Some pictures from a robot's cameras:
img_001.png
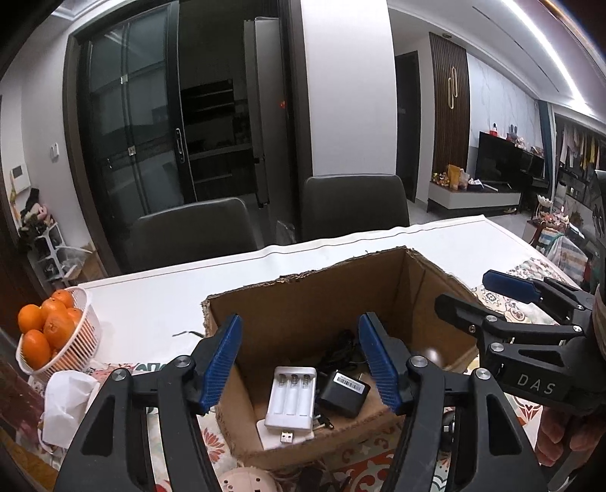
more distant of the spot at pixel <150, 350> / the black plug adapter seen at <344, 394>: the spot at pixel <150, 350>
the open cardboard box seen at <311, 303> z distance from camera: 24 cm
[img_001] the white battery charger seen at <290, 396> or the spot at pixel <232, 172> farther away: the spot at pixel <232, 172>
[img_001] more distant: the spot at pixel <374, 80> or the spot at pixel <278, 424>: the spot at pixel <374, 80>
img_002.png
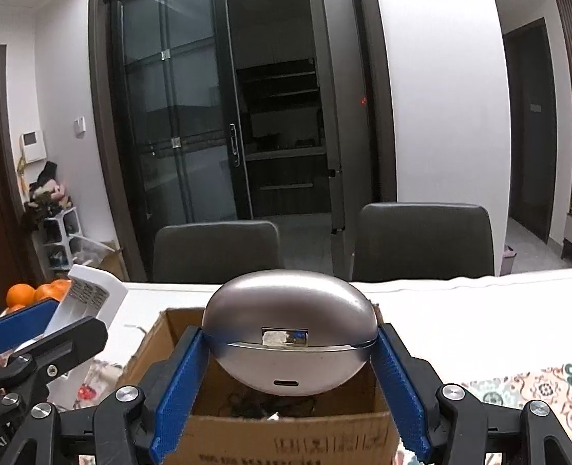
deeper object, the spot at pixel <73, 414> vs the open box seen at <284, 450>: the open box seen at <284, 450>
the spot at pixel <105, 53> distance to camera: 142 cm
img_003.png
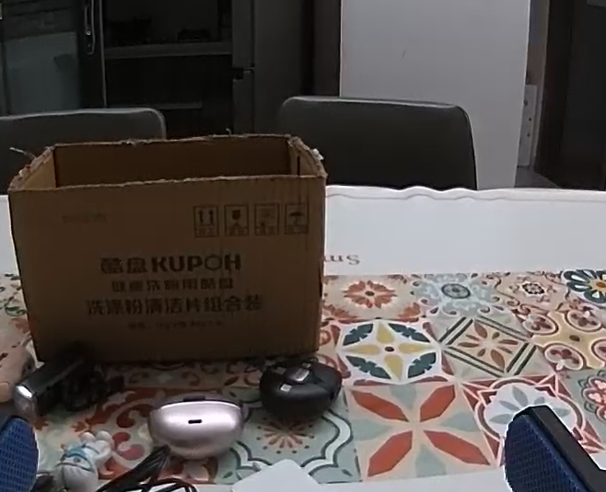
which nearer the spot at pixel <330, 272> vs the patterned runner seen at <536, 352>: the patterned runner seen at <536, 352>
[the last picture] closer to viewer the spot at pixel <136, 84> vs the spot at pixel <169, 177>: the spot at pixel <169, 177>
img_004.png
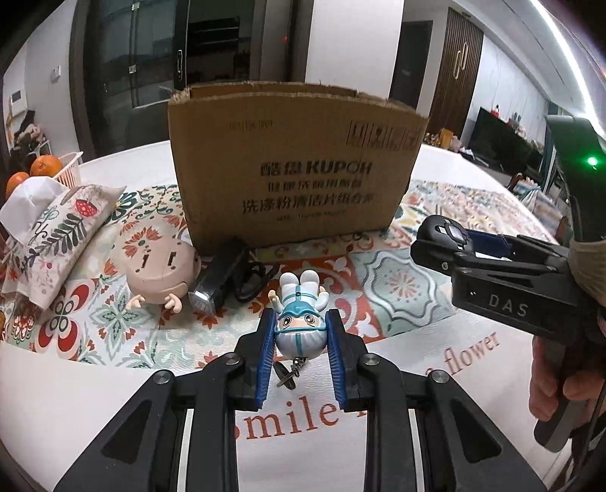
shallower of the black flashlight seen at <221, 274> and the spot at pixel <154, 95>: the black flashlight seen at <221, 274>
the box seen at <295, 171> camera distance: 18 cm
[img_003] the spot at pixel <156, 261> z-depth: 39 cm
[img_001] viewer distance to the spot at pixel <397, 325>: 30 cm
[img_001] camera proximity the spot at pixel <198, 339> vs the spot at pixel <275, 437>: the spot at pixel <275, 437>
